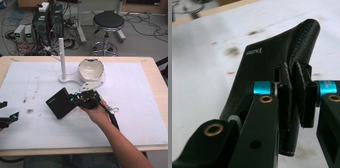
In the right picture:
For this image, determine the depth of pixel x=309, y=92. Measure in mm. The camera is 81mm from pixel x=309, y=92.
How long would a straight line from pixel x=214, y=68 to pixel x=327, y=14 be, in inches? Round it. They're about 11in apart.
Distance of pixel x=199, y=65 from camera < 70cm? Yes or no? Yes.
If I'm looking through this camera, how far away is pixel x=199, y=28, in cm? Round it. 37cm.
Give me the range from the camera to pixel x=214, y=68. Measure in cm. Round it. That's 27cm.
